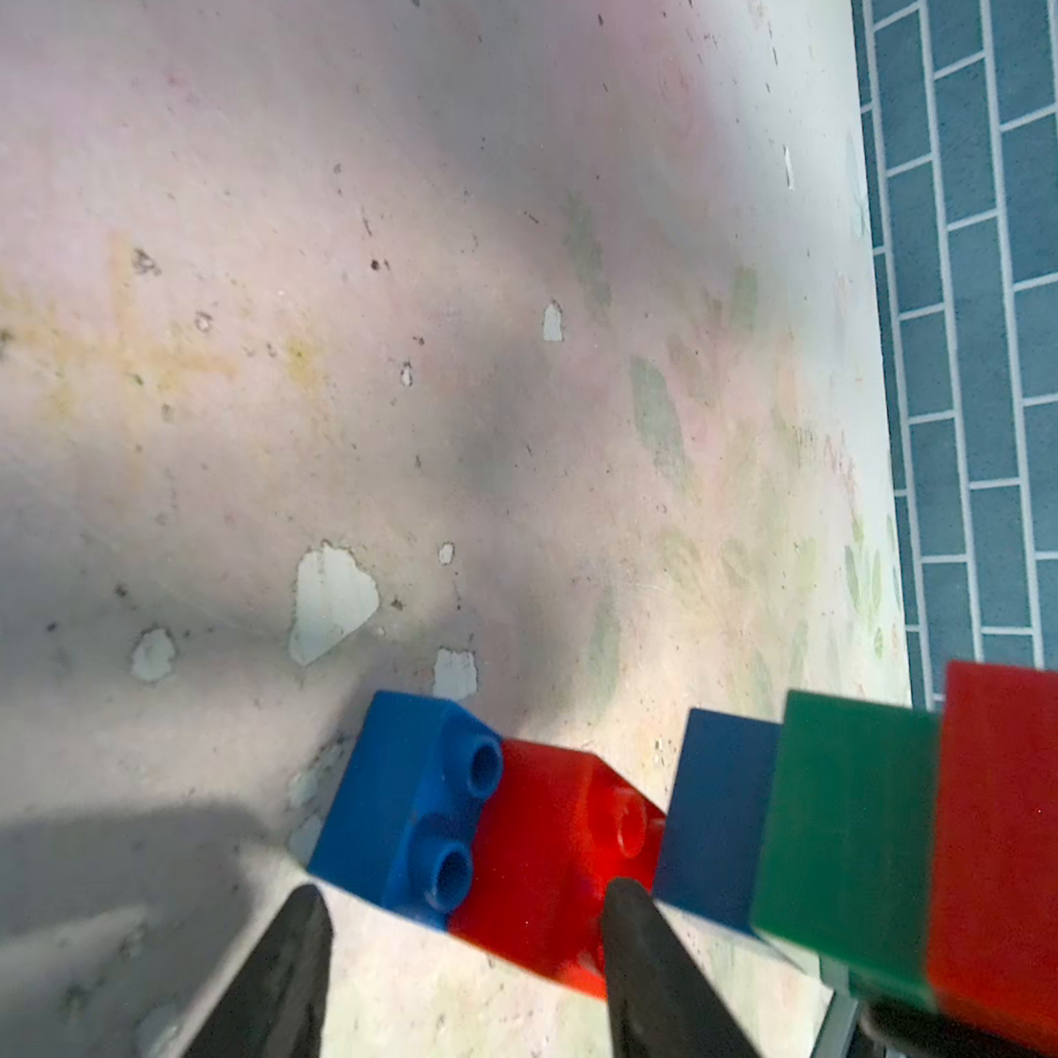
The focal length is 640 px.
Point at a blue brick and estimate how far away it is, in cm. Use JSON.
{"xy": [421, 777], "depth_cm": 10.0}
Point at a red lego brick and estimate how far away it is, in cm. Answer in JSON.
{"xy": [568, 833], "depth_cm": 9.9}
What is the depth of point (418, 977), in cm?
11.9
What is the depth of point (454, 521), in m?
0.131
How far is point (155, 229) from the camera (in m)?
0.089
